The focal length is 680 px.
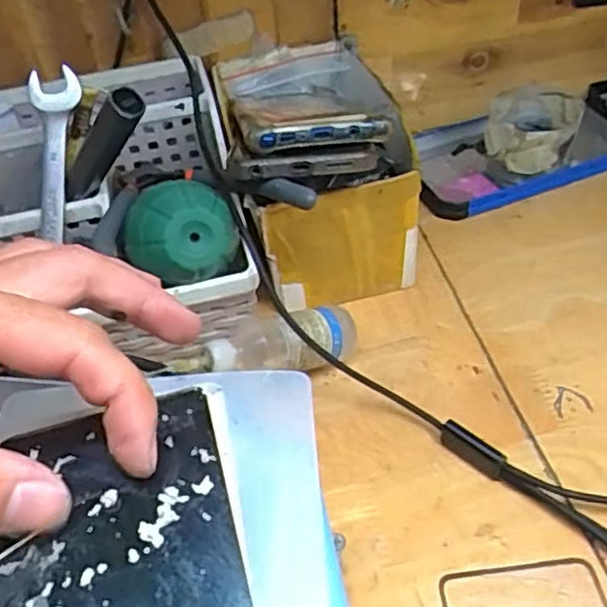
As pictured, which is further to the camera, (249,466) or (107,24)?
(107,24)

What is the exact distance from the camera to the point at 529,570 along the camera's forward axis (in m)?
0.312

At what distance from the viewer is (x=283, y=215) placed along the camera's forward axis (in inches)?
14.93

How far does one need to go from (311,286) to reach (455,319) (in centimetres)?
9.2

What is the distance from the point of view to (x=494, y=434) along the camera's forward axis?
361 mm

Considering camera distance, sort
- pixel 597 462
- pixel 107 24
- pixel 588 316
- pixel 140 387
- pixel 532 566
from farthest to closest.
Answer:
pixel 107 24 → pixel 588 316 → pixel 597 462 → pixel 532 566 → pixel 140 387

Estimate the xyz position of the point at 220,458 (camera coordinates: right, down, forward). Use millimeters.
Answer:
(-26, 48, 212)

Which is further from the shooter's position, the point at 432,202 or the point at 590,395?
the point at 432,202

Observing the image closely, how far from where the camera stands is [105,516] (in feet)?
0.663

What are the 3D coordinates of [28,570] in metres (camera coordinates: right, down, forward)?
(-0.077, 0.075, 0.193)

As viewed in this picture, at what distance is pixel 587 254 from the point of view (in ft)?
1.468

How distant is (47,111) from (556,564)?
346 millimetres

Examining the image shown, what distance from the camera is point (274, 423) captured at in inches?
8.83

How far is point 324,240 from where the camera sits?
0.398 m

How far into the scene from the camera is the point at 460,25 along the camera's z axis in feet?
1.656

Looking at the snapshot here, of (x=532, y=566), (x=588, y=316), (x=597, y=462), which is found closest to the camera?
(x=532, y=566)

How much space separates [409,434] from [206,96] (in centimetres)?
24.4

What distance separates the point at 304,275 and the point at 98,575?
0.827 feet

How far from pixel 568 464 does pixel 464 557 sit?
0.245 ft

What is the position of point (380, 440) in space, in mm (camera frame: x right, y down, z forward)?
(42, 75, 371)

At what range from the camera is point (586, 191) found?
489 millimetres

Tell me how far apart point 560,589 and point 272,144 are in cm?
25.6
